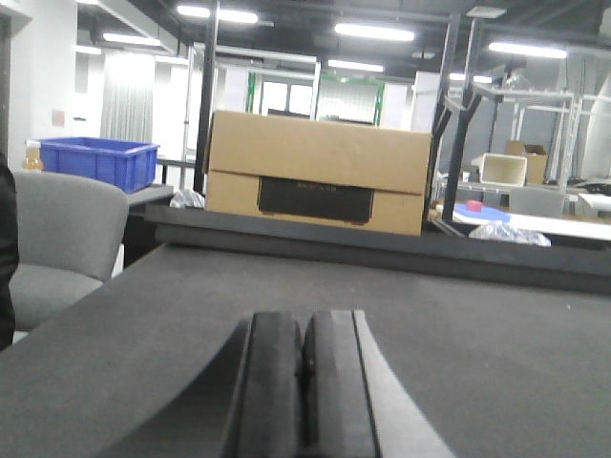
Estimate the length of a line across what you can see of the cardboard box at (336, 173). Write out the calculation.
Physical size ≈ 43.1 cm
Edge pixels: (210, 159), (425, 184)
Apparent size = √((425 - 210)² + (184 - 159)²) = 216 px
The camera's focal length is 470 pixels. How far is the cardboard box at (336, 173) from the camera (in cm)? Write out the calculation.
Distance = focal length · physical size / apparent size = 470 · 43.1 / 216 = 93.8 cm
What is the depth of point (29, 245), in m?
1.190
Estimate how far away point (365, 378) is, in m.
0.087
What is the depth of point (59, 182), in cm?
118.4
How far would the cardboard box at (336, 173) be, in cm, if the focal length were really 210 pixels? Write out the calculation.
Distance = focal length · physical size / apparent size = 210 · 43.1 / 216 = 41.9 cm
